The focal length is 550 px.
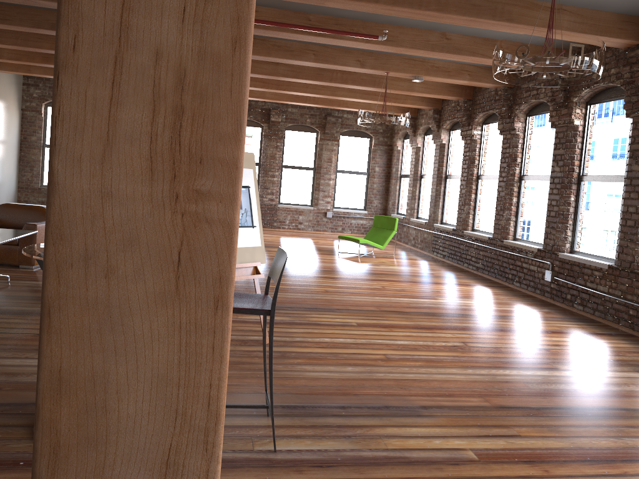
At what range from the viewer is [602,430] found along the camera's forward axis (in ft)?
11.0

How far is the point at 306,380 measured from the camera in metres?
3.79

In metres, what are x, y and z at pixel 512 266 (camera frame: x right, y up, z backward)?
(2.98, -0.81, -8.53)

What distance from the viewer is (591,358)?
4.92 metres

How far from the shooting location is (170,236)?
2.86 feet

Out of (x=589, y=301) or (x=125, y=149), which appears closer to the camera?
(x=125, y=149)

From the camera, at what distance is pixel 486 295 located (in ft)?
24.9

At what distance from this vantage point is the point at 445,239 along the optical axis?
11.1 m

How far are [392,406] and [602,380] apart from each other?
1958 mm

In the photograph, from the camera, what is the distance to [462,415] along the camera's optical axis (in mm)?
3417

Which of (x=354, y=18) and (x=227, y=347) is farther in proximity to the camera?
(x=354, y=18)

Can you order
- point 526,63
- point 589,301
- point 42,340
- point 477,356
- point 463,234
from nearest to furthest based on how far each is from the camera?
point 42,340
point 526,63
point 477,356
point 589,301
point 463,234

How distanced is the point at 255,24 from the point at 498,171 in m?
5.10

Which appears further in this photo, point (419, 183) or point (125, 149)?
point (419, 183)

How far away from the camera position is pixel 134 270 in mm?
866

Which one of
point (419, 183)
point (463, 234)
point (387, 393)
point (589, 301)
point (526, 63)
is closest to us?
point (387, 393)

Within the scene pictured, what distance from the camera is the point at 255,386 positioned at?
360 cm

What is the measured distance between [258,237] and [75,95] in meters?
3.82

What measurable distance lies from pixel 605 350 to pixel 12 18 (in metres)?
8.20

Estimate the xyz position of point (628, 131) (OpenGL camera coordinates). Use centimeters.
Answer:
(367, 98, -656)

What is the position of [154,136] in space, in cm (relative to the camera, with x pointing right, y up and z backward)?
(-26, 12, -86)

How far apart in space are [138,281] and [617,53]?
23.3 feet

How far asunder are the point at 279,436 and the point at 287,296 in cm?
354
